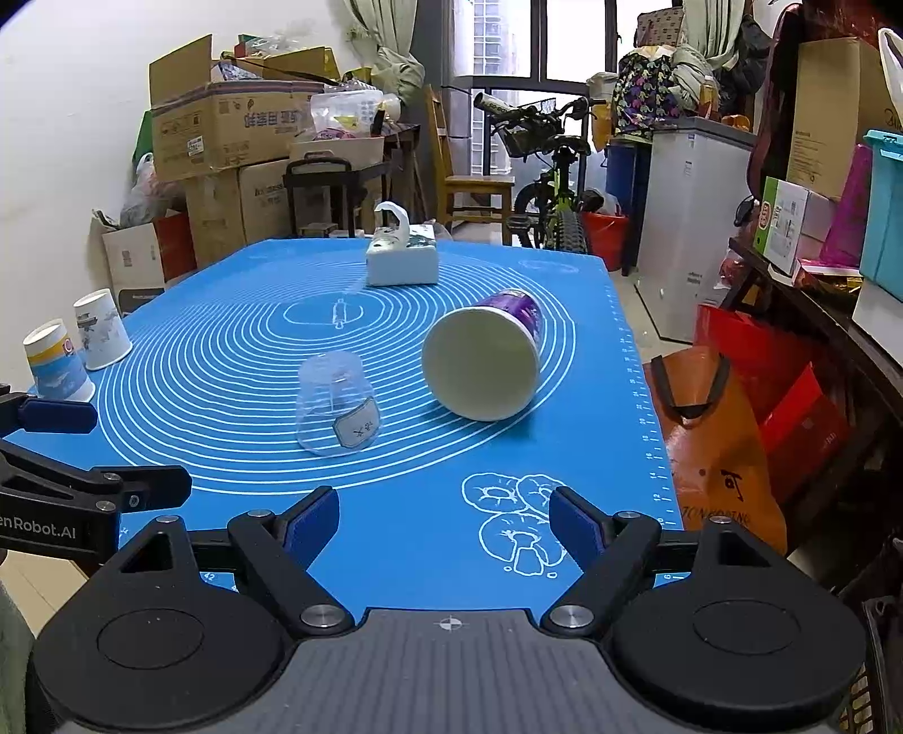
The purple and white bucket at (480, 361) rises three inches from the work surface.
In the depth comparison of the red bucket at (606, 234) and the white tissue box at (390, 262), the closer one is the white tissue box.
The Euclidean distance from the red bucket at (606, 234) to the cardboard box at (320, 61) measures sixty-one inches.
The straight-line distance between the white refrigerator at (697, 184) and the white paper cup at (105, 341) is sixty inches.
